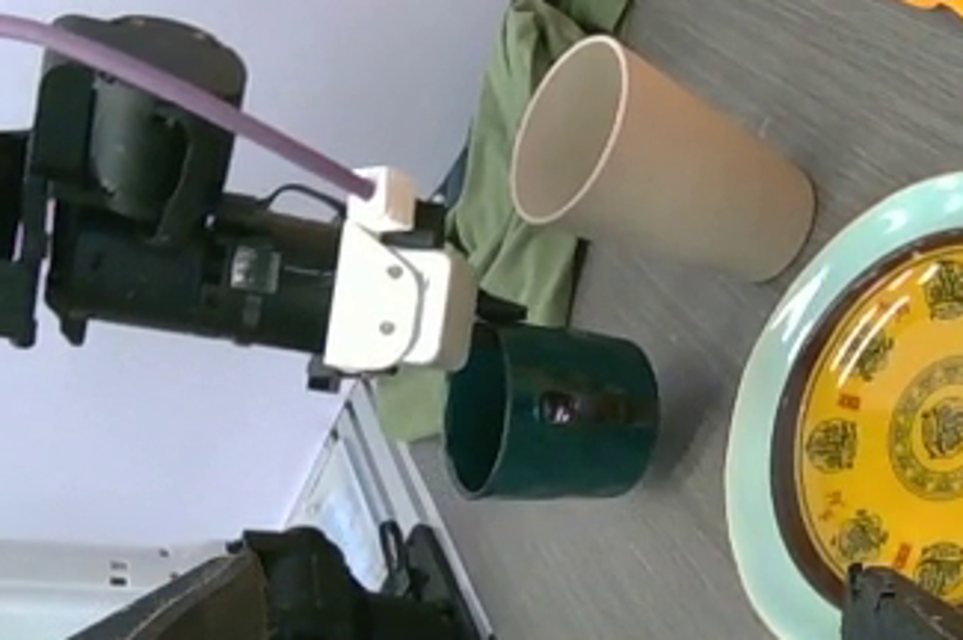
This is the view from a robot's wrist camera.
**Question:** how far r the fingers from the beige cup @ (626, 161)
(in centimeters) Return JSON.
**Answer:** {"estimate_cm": 36}

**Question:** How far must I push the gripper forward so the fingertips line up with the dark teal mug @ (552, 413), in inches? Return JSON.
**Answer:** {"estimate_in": 11}

